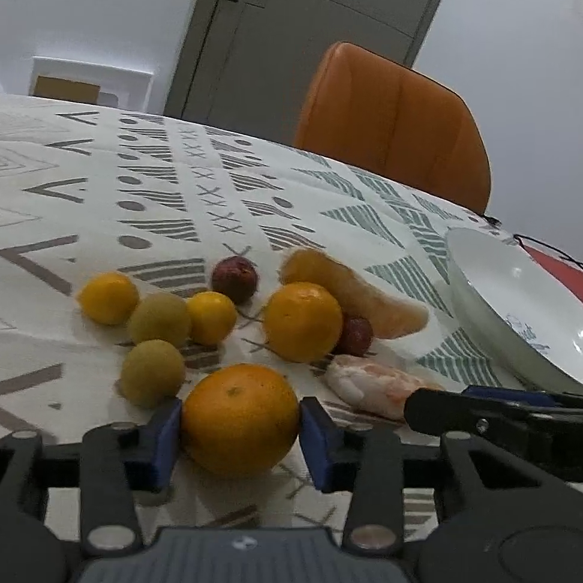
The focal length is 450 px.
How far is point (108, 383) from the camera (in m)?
0.173
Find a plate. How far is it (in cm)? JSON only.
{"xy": [508, 302], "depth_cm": 36.1}
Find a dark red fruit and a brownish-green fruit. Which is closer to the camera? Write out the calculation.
Dark red fruit: pixel (235, 275), depth ≈ 23.2 cm
Brownish-green fruit: pixel (162, 315), depth ≈ 18.6 cm
Comparison: 18.6 < 23.2
Closer: brownish-green fruit
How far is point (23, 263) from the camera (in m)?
0.202
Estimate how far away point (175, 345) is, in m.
0.190
